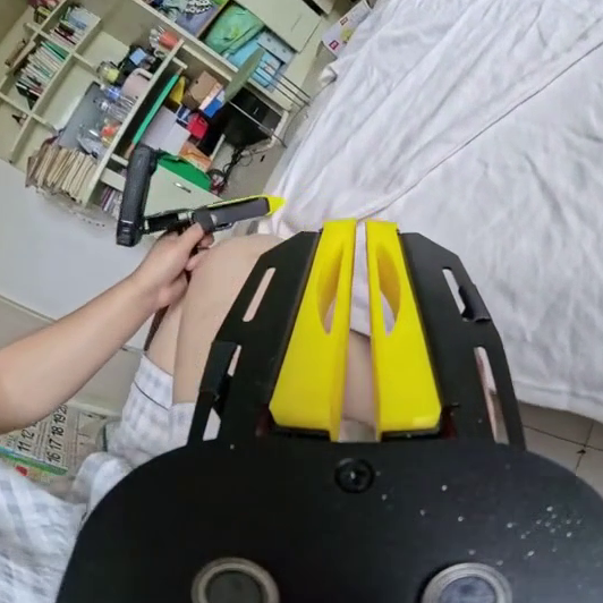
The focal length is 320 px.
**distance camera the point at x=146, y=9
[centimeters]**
about 145.7 centimeters

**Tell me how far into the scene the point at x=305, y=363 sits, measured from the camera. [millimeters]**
about 75 millimeters

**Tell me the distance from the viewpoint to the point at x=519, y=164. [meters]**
about 0.196 meters

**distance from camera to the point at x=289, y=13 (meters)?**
about 1.902 meters

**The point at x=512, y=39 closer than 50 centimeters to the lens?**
yes

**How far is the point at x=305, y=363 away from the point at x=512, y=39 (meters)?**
about 0.389 meters

